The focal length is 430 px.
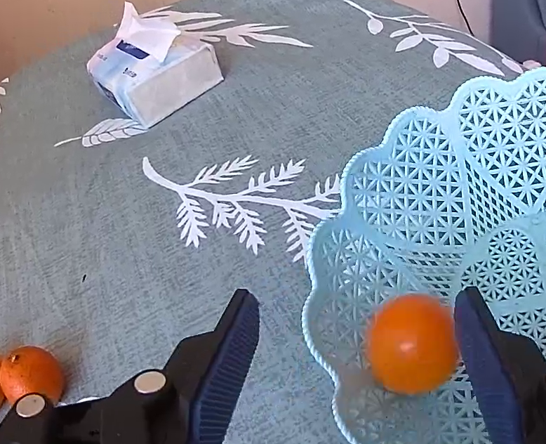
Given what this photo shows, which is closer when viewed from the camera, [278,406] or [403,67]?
[278,406]

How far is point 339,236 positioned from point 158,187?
0.175 m

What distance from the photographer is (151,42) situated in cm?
35.9

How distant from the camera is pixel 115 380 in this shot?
0.711ft

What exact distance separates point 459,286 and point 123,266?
7.93 inches

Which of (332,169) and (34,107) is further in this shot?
(34,107)

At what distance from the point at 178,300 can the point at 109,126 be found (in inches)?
8.70

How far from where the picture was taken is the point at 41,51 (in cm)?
99.6

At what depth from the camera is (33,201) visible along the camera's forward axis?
0.336 meters

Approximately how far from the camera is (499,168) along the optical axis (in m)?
0.206

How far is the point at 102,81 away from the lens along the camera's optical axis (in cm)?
37.8

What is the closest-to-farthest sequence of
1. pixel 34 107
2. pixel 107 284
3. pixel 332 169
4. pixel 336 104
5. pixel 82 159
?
pixel 107 284 < pixel 332 169 < pixel 336 104 < pixel 82 159 < pixel 34 107

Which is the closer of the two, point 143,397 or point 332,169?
point 143,397

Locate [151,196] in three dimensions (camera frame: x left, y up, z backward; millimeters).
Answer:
(89, 17, -307)

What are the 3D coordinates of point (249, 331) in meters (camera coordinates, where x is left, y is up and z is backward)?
(0.007, -0.028, -0.110)

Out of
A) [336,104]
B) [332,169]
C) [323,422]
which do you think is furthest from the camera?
[336,104]

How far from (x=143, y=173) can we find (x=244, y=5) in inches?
11.41

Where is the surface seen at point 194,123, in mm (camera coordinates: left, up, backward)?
(66, 79, -348)

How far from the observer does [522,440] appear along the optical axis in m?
0.058

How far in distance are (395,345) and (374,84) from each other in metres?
0.247

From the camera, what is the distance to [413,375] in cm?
14.7

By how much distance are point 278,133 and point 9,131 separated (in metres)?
0.337

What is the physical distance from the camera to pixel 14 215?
331mm
